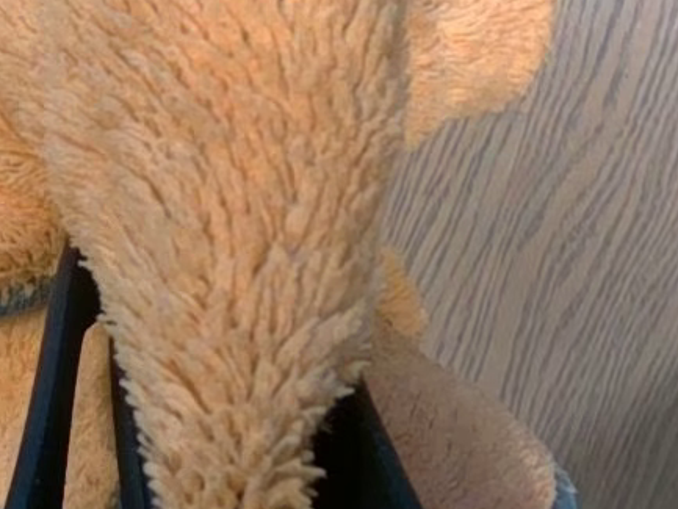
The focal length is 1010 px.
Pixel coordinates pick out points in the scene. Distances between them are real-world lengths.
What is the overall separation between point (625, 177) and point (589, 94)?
1.51 inches

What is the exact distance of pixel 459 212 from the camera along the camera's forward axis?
1.401 ft

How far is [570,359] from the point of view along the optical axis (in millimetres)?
462

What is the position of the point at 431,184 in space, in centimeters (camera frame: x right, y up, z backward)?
(3.5, 2.8, -42.2)

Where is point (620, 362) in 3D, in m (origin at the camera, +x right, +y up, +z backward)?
(0.116, -0.047, -0.464)

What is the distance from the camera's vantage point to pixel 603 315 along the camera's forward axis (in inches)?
17.86

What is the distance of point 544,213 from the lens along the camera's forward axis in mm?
431

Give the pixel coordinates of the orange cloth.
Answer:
(219,18)

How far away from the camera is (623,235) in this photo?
1.439ft

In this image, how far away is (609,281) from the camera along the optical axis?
0.447 meters

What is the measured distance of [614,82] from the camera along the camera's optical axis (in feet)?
1.347

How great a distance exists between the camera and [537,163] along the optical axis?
42.2 centimetres
